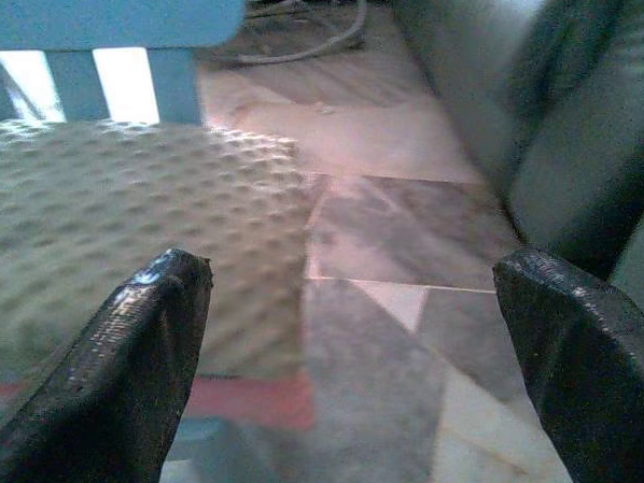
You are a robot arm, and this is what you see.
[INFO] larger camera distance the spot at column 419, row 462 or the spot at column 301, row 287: the spot at column 419, row 462
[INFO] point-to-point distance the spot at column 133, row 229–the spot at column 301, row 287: 11.6 cm
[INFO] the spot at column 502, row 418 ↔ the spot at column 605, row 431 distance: 62.6 cm
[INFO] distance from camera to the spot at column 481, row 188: 93.1 cm
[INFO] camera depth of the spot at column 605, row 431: 6.6 cm
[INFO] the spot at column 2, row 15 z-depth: 36.0 cm
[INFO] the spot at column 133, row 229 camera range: 28.3 cm
